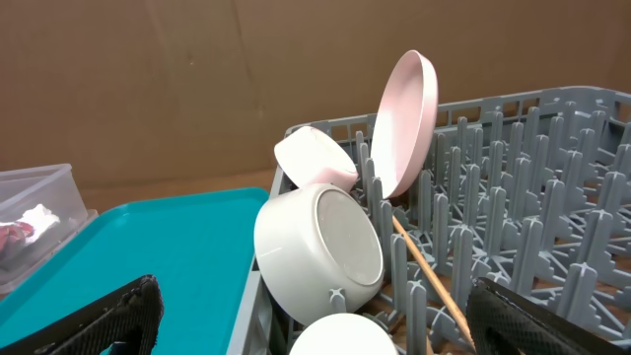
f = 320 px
Input: Sideways adjustment for the bowl at (320,252) in cm?
Output: Right by 0.5cm
Input: How far to go forward till I'm level with the bowl at (320,252)?
1) 23.3cm
2) 6.7cm
3) 15.4cm
4) 10.2cm
Output: 4
Input: How much does the wrist need to advance for the fingertips to be even with the plate at (404,123)?
1) 54.0cm
2) 14.0cm
3) 34.4cm
4) 21.9cm
Output: 3
Input: Which direction, left or right, aligns the end effector with the plate at (404,123)?
1) right
2) left
Output: 1
